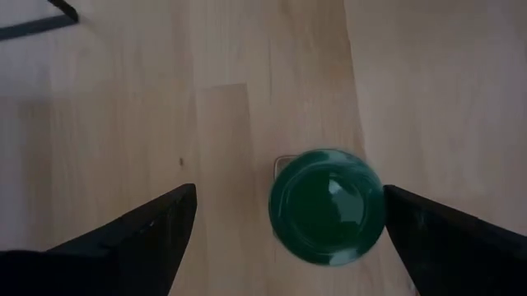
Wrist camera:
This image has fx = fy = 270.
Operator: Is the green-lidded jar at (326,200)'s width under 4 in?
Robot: yes
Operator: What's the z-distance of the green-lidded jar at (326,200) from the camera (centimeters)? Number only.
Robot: 9.5
